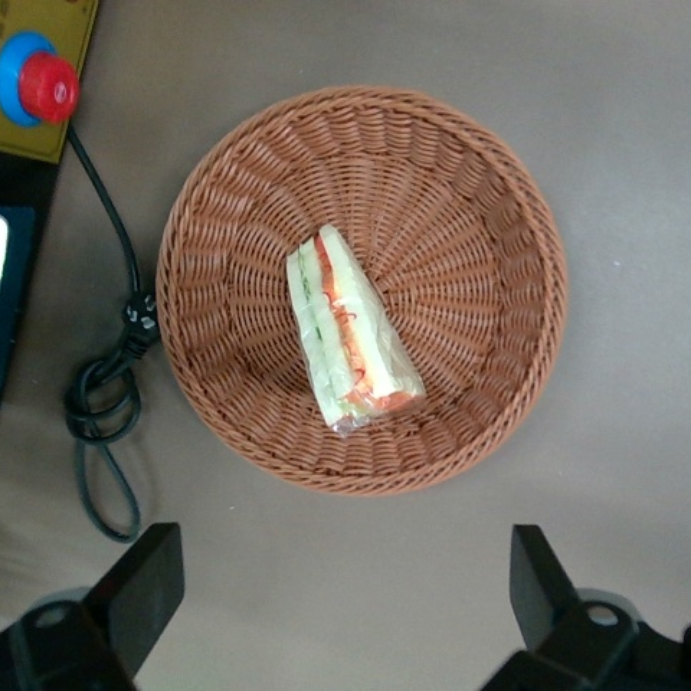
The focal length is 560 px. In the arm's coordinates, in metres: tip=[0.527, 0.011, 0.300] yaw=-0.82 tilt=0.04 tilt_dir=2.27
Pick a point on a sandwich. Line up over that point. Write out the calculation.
Sandwich: pixel (346, 334)
Spot straight below the gripper: (381, 392)
Gap right in the picture ≈ -0.023 m
Gap up in the picture ≈ 0.031 m
Picture right, in the arm's axes = (cos(yaw), sin(yaw)) = (cos(-0.82), sin(-0.82)) = (0.682, -0.731)
Picture up, in the arm's axes = (-sin(yaw), cos(yaw)) = (0.731, 0.682)
Move = gap right × picture right + gap up × picture up = -0.023 × (0.682, -0.731) + 0.031 × (0.731, 0.682) = (0.007, 0.038) m
Goal = tip + move = (0.527, 0.011) + (0.007, 0.038) = (0.534, 0.049) m
Distance to move = √(0.007² + 0.038²) = 0.039 m
Already lined up (within 0.02 m)? 0.039 ≥ 0.02, so no
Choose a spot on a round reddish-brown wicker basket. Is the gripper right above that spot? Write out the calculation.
Round reddish-brown wicker basket: pixel (497, 216)
Spot straight below the gripper: (381, 392)
Gap right in the picture ≈ 0.082 m
Gap up in the picture ≈ 0.110 m
Picture right, in the arm's axes = (cos(yaw), sin(yaw)) = (cos(-0.82), sin(-0.82)) = (0.682, -0.731)
Picture up, in the arm's axes = (-sin(yaw), cos(yaw)) = (0.731, 0.682)
Move = gap right × picture right + gap up × picture up = 0.082 × (0.682, -0.731) + 0.110 × (0.731, 0.682) = (0.136, 0.015) m
Goal = tip + move = (0.527, 0.011) + (0.136, 0.015) = (0.663, 0.026) m
Distance to move = √(0.136² + 0.015²) = 0.137 m
Lined up (within 0.02 m)? 0.137 ≥ 0.02, so no
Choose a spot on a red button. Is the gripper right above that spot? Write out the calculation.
Red button: pixel (38, 85)
Spot straight below the gripper: (381, 392)
Gap right in the picture ≈ -0.215 m
Gap up in the picture ≈ 0.189 m
Picture right, in the arm's axes = (cos(yaw), sin(yaw)) = (cos(-0.82), sin(-0.82)) = (0.682, -0.731)
Picture up, in the arm's axes = (-sin(yaw), cos(yaw)) = (0.731, 0.682)
Move = gap right × picture right + gap up × picture up = -0.215 × (0.682, -0.731) + 0.189 × (0.731, 0.682) = (-0.008, 0.286) m
Goal = tip + move = (0.527, 0.011) + (-0.008, 0.286) = (0.519, 0.297) m
Distance to move = √((-0.008)² + 0.286²) = 0.286 m
Lined up (within 0.02 m)? 0.286 ≥ 0.02, so no
